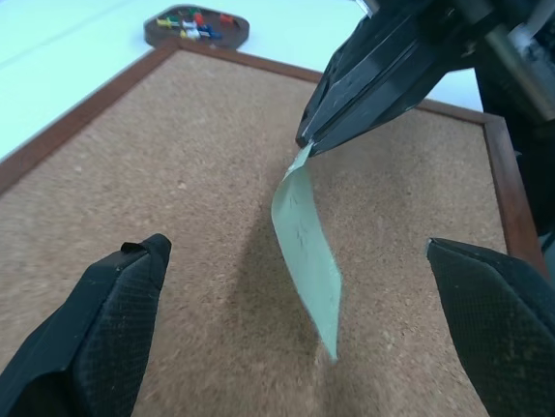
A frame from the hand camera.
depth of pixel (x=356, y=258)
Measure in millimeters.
188 mm
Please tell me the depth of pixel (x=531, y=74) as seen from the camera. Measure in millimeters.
124 mm
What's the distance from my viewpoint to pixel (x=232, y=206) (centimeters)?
20.2 cm
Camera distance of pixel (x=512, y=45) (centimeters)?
12.1 cm
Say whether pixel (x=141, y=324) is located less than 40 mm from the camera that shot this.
No
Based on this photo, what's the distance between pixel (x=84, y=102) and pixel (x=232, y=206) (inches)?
5.3 in
